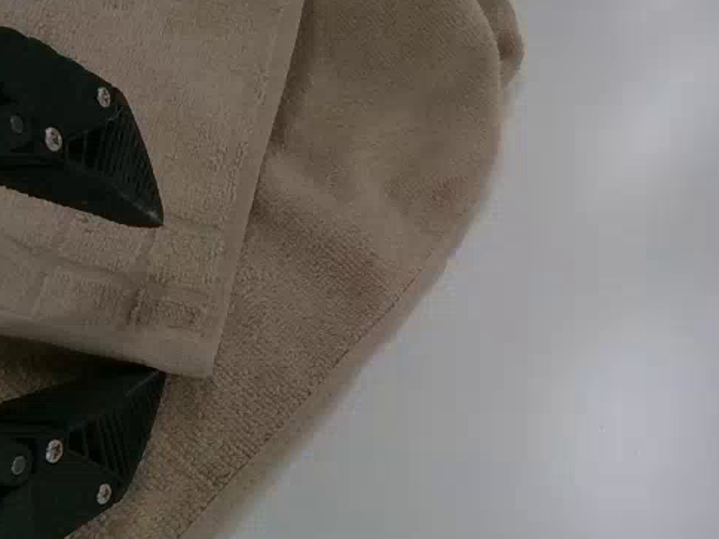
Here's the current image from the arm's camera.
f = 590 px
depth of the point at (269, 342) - 22 cm
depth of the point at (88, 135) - 14 cm
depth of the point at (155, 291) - 20 cm
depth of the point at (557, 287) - 29 cm
